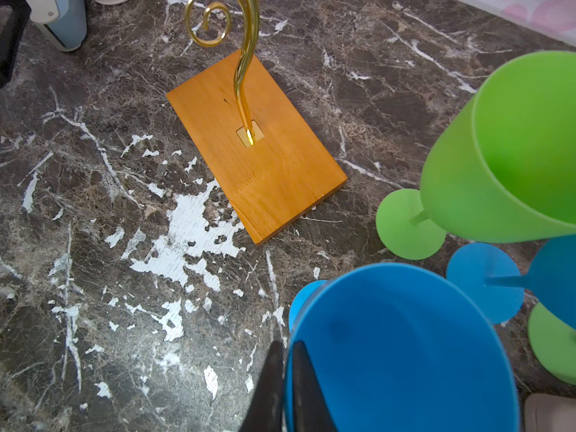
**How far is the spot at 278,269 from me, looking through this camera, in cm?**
26.2 centimeters or so.

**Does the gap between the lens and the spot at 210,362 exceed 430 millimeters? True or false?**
false

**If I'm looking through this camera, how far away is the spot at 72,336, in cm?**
Close to 25.5 centimeters.

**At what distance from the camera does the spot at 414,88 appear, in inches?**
Somewhere near 12.1 inches.

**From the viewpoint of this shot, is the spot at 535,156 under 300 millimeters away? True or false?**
true

